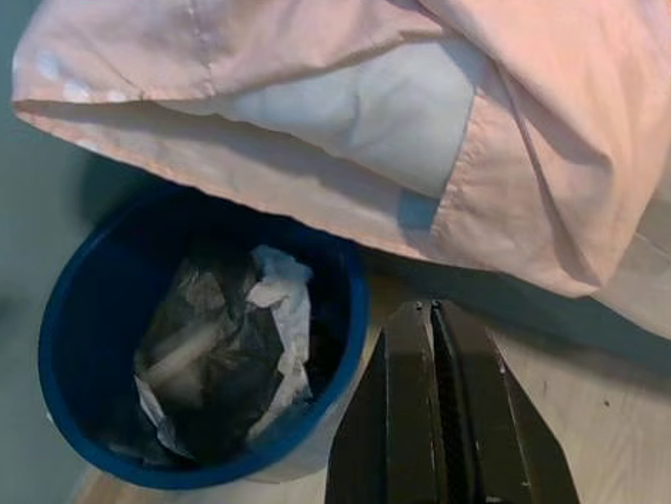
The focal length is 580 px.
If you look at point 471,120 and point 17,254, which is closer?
point 471,120

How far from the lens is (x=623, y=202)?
0.310 metres

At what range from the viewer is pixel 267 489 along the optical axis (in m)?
0.726

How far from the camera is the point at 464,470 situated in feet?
0.227

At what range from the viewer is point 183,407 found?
61.3 centimetres

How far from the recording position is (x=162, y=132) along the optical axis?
341mm

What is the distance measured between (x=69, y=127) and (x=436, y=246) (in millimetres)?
224

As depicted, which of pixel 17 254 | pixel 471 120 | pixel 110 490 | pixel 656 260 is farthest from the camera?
pixel 110 490

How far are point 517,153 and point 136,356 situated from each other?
1.594 feet

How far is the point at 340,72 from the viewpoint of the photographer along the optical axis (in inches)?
11.71

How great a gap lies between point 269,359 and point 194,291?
0.108 meters

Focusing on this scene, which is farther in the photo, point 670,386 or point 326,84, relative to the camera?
point 670,386

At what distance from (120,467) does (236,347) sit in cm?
17.9

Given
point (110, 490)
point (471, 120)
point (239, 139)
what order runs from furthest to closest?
point (110, 490)
point (239, 139)
point (471, 120)

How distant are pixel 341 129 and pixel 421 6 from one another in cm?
7.6

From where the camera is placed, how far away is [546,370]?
0.715 meters

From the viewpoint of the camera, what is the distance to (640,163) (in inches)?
12.05

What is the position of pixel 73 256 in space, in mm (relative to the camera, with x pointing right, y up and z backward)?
(-250, -4, -572)

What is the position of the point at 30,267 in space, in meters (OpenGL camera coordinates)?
(-0.272, -0.014, -0.537)

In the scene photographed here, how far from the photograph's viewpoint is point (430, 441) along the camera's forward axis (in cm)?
7.0

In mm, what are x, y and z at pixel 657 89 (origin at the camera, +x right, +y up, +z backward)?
(175, 89, -303)

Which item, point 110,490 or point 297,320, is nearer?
point 297,320

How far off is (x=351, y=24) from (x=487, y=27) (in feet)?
0.219
